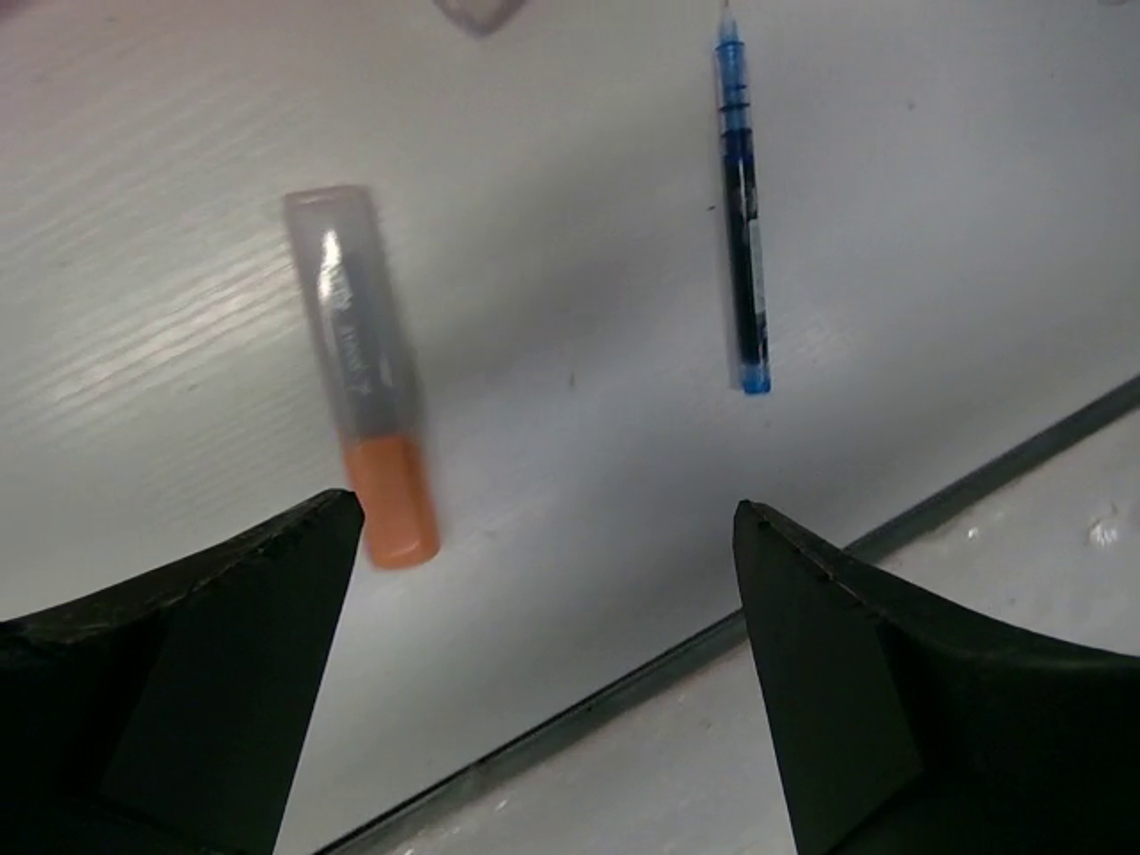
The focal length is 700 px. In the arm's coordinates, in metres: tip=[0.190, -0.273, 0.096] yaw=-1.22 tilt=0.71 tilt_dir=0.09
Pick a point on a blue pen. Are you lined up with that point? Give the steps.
Blue pen: at (745, 259)
Going straight down, the gripper lands at: (497, 433)
Offset right in the picture ≈ 0.081 m
Offset up in the picture ≈ 0.056 m
Picture right, in the arm's axes = (cos(yaw), sin(yaw)) = (cos(-1.22), sin(-1.22)) = (0.344, -0.939)
Picture up, in the arm's axes = (-sin(yaw), cos(yaw)) = (0.939, 0.344)
Move = offset right * picture right + offset up * picture up = 0.081 * (0.344, -0.939) + 0.056 * (0.939, 0.344) = (0.080, -0.057) m
Target = tip + move = (0.190, -0.273) + (0.080, -0.057) = (0.270, -0.330) m
Length of the move = sqrt(0.080^2 + (-0.057)^2) = 0.098 m
Lined up (within 0.02 m)? 0.098 >= 0.02, so no
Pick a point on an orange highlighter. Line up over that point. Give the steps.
Orange highlighter: at (339, 257)
Going straight down, the gripper lands at: (497, 433)
Offset right in the picture ≈ -0.046 m
Offset up in the picture ≈ 0.055 m
Picture right, in the arm's axes = (cos(yaw), sin(yaw)) = (cos(-1.22), sin(-1.22)) = (0.344, -0.939)
Picture up, in the arm's axes = (-sin(yaw), cos(yaw)) = (0.939, 0.344)
Move = offset right * picture right + offset up * picture up = -0.046 * (0.344, -0.939) + 0.055 * (0.939, 0.344) = (0.036, 0.062) m
Target = tip + move = (0.190, -0.273) + (0.036, 0.062) = (0.226, -0.211) m
Length of the move = sqrt(0.036^2 + 0.062^2) = 0.072 m
Lined up before moving (within 0.02 m)? 0.072 >= 0.02, so no
